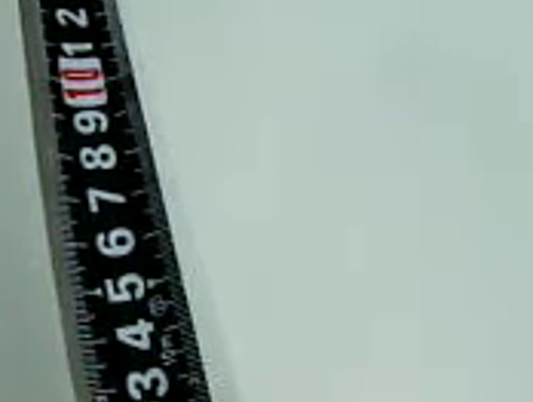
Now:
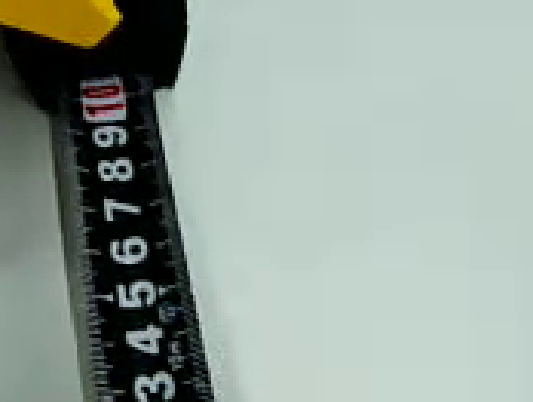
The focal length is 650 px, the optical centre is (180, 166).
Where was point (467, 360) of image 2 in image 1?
[361, 16]
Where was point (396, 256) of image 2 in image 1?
out of view
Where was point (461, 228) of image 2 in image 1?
out of view
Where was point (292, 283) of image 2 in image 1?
out of view
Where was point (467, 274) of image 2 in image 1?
out of view
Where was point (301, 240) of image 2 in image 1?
out of view
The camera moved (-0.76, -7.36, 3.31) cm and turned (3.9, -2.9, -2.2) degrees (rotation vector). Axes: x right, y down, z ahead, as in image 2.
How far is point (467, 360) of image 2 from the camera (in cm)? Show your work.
Match in image 1: (361, 16)
Lens distortion: too large to triangulate
Depth by eye ≈ 13.8 cm
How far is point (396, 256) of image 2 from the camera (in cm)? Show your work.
Match in image 1: out of view, so can't triangulate
Depth by eye ≈ 15.0 cm
